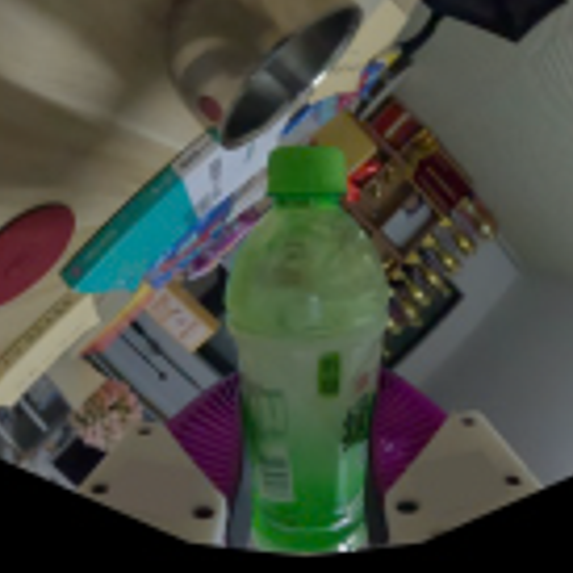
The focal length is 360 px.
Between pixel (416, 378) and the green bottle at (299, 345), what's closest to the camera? The green bottle at (299, 345)
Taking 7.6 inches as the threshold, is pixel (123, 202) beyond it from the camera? Yes
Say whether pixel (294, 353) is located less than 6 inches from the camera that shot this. Yes
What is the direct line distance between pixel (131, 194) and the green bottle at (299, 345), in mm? Approx. 211 millimetres
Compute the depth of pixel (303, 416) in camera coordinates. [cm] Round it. Approx. 11 centimetres
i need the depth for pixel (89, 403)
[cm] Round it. Approx. 42 centimetres
